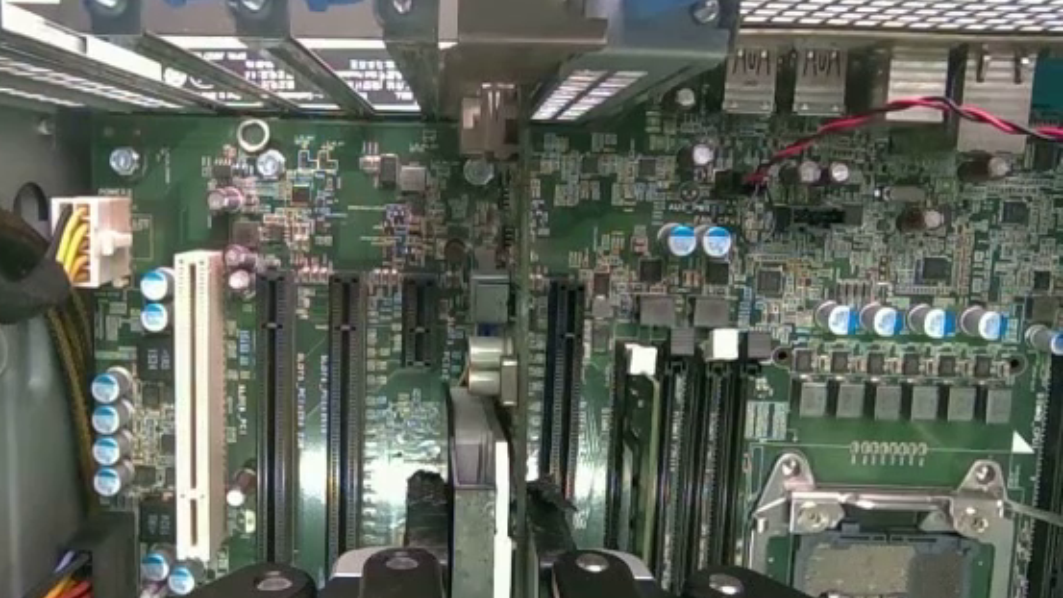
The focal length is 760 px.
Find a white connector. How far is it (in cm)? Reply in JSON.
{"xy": [191, 373], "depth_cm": 20.7}
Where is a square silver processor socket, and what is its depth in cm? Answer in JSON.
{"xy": [871, 537], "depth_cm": 21.6}
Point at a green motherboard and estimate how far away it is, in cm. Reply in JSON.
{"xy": [391, 200], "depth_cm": 21.3}
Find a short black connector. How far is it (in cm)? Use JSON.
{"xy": [412, 320], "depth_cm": 21.3}
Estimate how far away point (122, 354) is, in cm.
21.7
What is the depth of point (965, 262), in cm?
21.1
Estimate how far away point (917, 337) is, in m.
0.213
